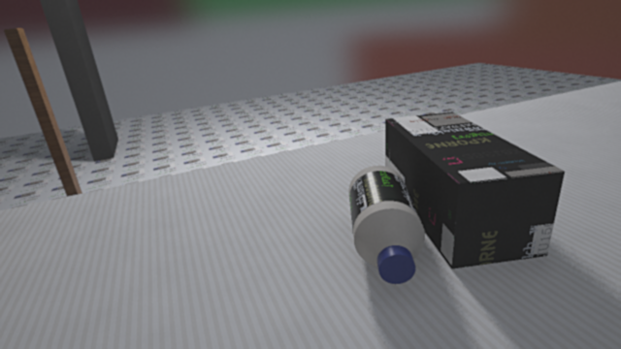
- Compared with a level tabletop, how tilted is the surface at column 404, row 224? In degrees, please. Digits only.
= 43
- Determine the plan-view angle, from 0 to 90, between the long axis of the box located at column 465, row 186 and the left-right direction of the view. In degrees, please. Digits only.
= 84
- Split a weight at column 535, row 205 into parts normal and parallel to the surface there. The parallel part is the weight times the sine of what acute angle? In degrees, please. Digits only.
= 90
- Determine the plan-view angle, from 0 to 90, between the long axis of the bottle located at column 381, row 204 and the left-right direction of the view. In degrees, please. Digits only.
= 87
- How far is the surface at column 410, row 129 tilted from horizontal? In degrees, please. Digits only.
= 0
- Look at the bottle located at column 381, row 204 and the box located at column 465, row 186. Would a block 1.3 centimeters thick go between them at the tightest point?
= no
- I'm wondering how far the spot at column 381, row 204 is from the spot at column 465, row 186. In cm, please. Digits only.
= 7.2
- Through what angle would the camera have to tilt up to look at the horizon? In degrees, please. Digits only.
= 24
